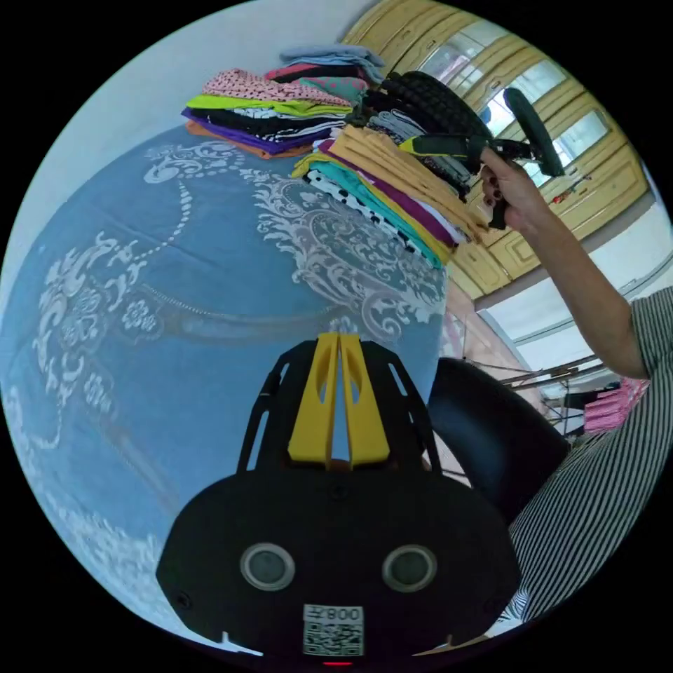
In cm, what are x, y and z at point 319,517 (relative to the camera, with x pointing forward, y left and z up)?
(4.1, 0.5, -4.7)

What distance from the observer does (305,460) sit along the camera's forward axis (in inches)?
2.40

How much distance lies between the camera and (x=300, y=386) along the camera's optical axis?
8.5 cm

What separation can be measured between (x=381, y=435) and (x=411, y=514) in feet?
0.101

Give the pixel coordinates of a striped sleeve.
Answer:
(652, 329)

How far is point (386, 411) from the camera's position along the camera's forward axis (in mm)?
75

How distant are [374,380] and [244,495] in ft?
0.227

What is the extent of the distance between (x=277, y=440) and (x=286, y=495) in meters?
0.022

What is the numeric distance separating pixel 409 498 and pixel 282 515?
0.036 metres

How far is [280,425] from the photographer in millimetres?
70

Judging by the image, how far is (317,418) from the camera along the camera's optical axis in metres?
0.073

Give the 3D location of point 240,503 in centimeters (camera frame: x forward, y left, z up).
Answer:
(4.2, 2.9, -4.7)

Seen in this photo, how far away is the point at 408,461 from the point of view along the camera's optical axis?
58mm

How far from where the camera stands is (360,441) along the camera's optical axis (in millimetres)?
66

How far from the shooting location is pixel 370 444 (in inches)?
2.55

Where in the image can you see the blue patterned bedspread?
(175, 294)
